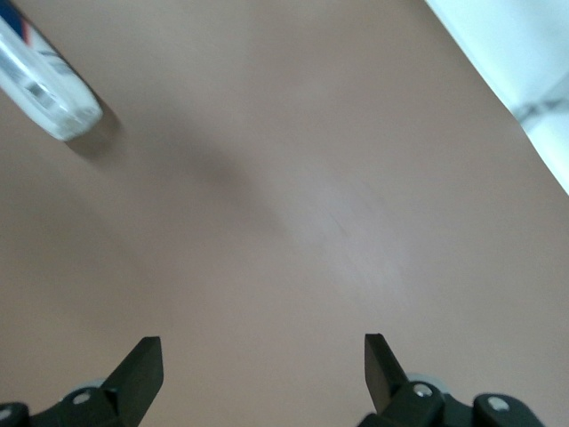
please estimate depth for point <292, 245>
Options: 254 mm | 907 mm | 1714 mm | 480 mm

480 mm

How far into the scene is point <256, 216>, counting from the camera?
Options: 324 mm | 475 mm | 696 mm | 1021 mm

475 mm

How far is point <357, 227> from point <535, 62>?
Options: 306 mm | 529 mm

306 mm

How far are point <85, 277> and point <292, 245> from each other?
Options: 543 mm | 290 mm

290 mm

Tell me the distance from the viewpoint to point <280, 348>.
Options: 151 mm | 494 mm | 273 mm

494 mm

